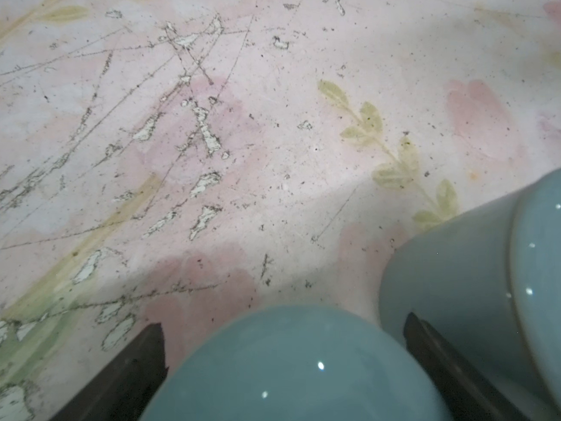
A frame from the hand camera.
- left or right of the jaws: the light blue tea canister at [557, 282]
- Right
